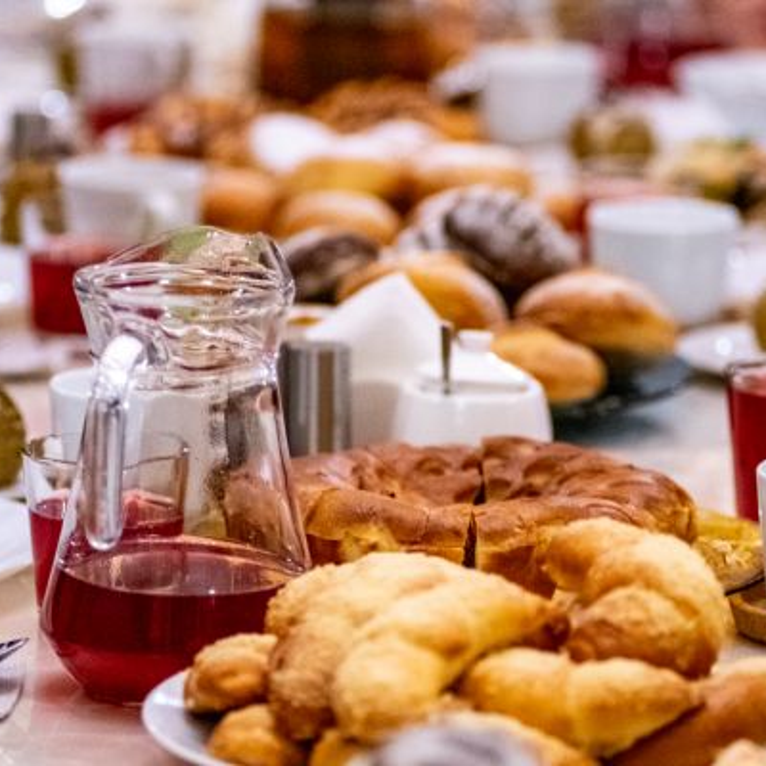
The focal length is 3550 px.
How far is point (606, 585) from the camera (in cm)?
135.1
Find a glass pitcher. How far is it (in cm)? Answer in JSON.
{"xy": [223, 485], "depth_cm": 146.3}
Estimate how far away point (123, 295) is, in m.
1.429
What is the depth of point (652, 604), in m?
1.323
